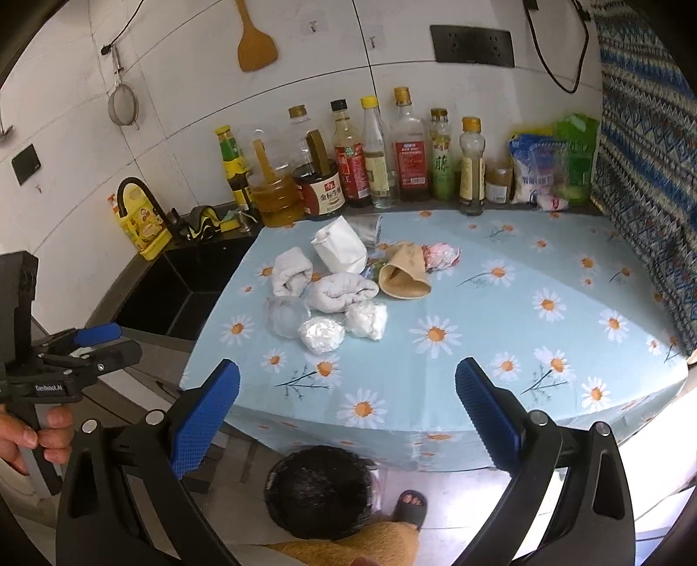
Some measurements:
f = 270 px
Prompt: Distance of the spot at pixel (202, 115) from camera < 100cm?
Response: yep

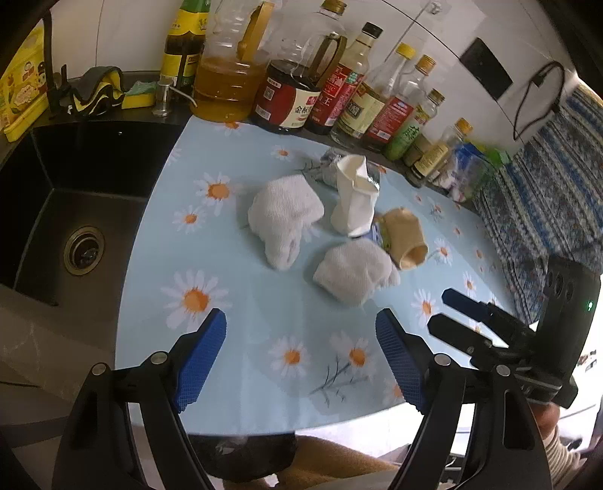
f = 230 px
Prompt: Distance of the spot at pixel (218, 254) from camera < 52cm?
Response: yep

